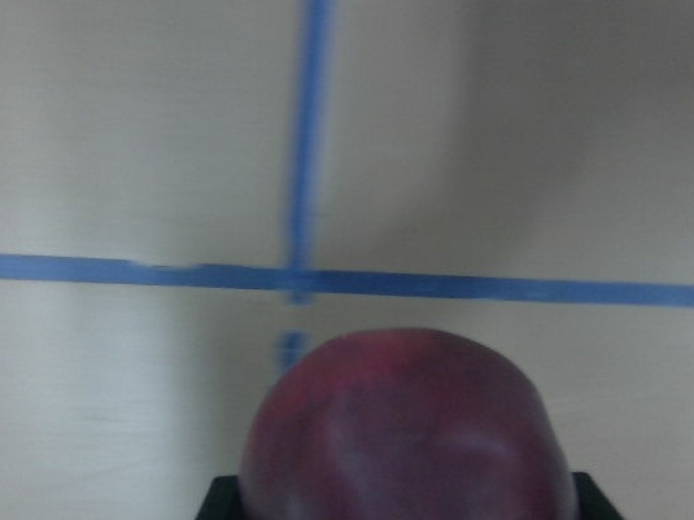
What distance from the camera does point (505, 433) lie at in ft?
0.46

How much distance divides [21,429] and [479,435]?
0.641 feet

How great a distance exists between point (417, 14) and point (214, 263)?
0.399 ft

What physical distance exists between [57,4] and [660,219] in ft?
0.81

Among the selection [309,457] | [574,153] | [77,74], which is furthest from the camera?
[574,153]

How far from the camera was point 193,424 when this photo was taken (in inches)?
9.88

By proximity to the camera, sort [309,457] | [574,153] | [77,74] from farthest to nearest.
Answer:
[574,153] → [77,74] → [309,457]

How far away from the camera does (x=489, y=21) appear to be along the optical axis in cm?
22.8

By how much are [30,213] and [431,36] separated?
0.16 m

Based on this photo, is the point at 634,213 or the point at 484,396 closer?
the point at 484,396

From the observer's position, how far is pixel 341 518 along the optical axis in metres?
0.13

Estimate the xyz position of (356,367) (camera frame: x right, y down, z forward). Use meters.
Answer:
(0.002, 0.027, 0.151)

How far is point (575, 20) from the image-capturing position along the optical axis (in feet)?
0.76

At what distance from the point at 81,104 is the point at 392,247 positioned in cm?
12.8

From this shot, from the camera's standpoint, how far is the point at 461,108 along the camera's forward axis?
234 mm

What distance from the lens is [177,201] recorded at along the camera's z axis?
0.23 m

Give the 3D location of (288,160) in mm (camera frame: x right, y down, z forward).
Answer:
(-22, -38, 231)

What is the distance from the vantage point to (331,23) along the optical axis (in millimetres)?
222

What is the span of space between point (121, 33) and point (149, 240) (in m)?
0.07

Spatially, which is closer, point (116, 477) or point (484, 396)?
point (484, 396)

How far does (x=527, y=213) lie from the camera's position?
9.68 inches

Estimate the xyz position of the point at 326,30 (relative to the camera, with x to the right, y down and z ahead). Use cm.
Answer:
(-0.8, -8.4, 22.2)

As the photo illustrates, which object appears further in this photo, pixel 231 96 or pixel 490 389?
pixel 231 96
